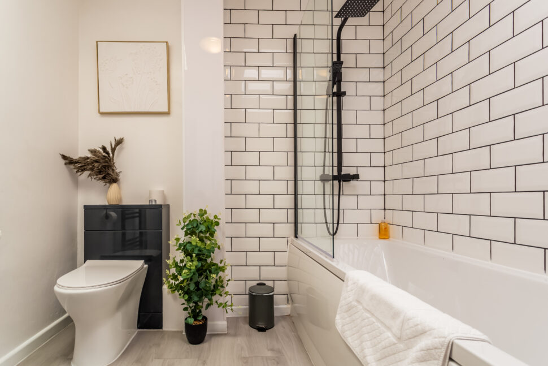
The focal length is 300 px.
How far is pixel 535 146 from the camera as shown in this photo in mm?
1176

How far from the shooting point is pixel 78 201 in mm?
2361

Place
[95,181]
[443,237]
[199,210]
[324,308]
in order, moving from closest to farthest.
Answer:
[324,308] → [443,237] → [199,210] → [95,181]

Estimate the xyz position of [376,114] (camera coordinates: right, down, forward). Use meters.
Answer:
(0.83, -0.55, 2.42)

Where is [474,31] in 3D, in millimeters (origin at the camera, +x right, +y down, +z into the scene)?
(982, -739, 1467)

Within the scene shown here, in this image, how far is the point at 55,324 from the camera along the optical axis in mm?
2002

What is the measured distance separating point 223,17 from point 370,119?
1384 mm

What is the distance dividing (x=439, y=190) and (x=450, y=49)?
2.56 ft

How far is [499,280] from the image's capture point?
1247 mm

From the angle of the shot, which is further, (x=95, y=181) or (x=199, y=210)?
(x=95, y=181)

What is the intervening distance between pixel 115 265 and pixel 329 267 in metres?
1.43

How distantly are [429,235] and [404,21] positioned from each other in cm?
149

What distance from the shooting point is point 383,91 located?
242 cm

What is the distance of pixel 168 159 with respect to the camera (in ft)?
7.93

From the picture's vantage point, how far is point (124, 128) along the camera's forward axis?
240cm

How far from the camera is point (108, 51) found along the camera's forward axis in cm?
237

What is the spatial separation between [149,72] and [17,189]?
4.04ft

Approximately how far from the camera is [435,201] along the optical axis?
177 cm

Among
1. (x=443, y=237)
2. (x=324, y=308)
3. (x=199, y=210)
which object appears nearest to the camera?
(x=324, y=308)

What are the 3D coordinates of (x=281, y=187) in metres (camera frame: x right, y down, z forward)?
(0.06, 0.04, 2.41)

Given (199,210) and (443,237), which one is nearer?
(443,237)

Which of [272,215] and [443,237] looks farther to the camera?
[272,215]

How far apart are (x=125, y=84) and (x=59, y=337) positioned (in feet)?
6.09
